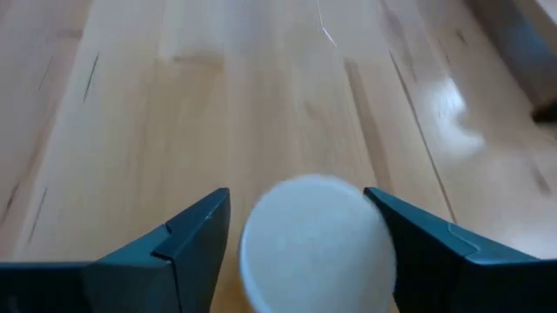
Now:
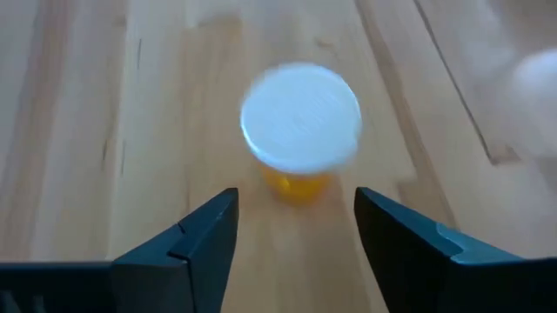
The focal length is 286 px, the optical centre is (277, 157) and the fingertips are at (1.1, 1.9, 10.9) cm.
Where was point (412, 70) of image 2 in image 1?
[397, 152]
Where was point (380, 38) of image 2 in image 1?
[369, 113]
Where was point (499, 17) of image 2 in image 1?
[468, 107]
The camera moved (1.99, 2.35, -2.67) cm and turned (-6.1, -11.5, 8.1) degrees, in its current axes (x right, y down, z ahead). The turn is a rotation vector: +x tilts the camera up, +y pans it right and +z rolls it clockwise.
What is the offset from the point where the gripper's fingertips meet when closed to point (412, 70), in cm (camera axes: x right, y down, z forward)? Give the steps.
In image 1: (397, 152)
Lens distortion: small
Without the rotation = (397, 152) rotated by (6.1, 11.5, -8.1) degrees = (469, 95)
Parallax in x = 469 − 412 = 57 px
Pixels from centre = 469 − 277 = 192 px
Depth = (focal length × move right − pixels from centre × move ahead) / parallax = (286 × 1.99 − 192 × (-2.67)) / 57 = (569.14 − (-512.64)) / 57 = 1081.78 / 57 = 19.0 cm
Right of the camera = (x − centre x) × depth / focal length = (412 − 277) × 19.0 / 286 = 9.0 cm
Down from the camera = (y − centre y) × depth / focal length = (70 − 157) × 19.0 / 286 = -5.8 cm
Offset = (right, down, depth) − fingertips = (9.0, -5.8, 19.0) − (1.1, 1.9, 10.9) = (7.9, -7.7, 8.1) cm
If I closed now, would that point be between the fingertips? no
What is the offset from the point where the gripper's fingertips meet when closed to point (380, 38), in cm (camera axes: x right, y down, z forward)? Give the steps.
In image 1: (369, 113)
Lens distortion: small
Without the rotation = (369, 113) rotated by (6.1, 11.5, -8.1) degrees = (430, 57)
Parallax in x = 430 − 380 = 50 px
Pixels from centre = 430 − 277 = 153 px
Depth = (focal length × move right − pixels from centre × move ahead) / parallax = (286 × 1.99 − 153 × (-2.67)) / 50 = (569.14 − (-408.51)) / 50 = 977.65 / 50 = 19.6 cm
Right of the camera = (x − centre x) × depth / focal length = (380 − 277) × 19.6 / 286 = 7.1 cm
Down from the camera = (y − centre y) × depth / focal length = (38 − 157) × 19.6 / 286 = -8.2 cm
Offset = (right, down, depth) − fingertips = (7.1, -8.2, 19.6) − (1.1, 1.9, 10.9) = (6.0, -10.1, 8.7) cm
If I closed now, would that point be between the fingertips? no
